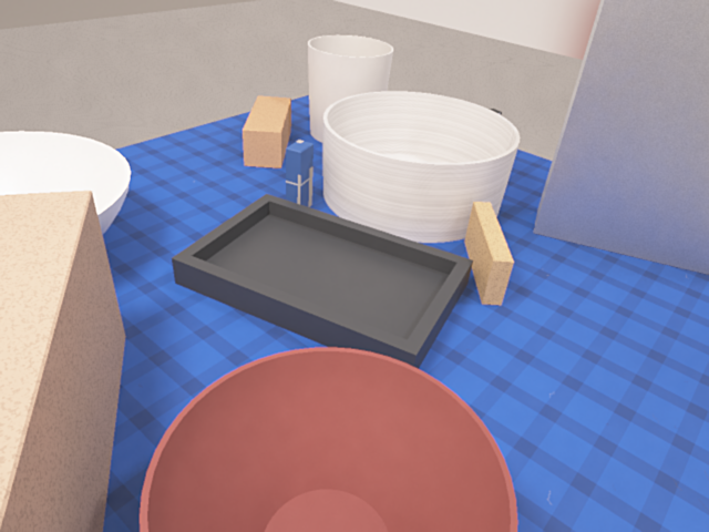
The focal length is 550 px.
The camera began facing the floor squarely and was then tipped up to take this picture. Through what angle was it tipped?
About 55 degrees.
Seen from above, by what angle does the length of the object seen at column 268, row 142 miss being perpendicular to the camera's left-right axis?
About 3 degrees.
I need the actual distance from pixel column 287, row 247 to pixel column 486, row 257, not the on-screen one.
About 0.14 m.
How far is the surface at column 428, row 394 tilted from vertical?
About 22 degrees.
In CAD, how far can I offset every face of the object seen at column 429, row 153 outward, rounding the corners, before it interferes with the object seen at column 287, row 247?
About 0.02 m.
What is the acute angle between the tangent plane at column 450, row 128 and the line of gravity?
About 2 degrees.
